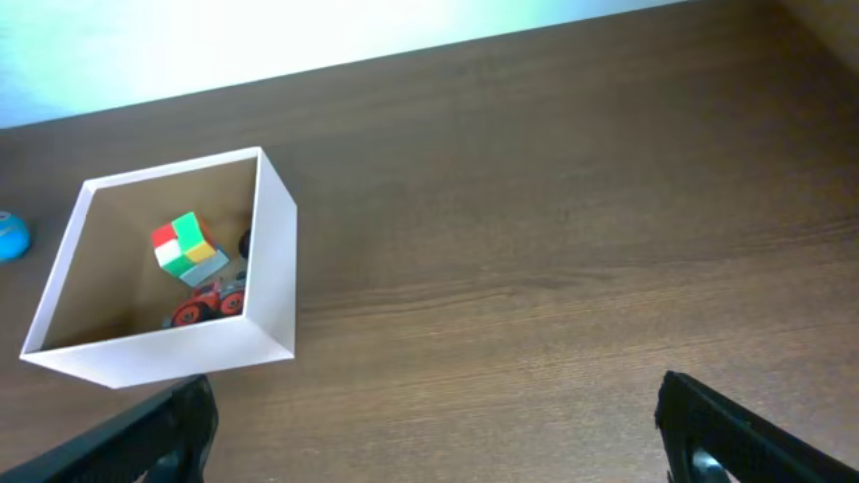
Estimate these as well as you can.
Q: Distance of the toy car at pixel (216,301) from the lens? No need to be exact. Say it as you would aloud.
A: forty-one centimetres
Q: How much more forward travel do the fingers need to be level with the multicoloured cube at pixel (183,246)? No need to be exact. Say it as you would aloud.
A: thirty-three centimetres
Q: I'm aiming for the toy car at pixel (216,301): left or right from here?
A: left
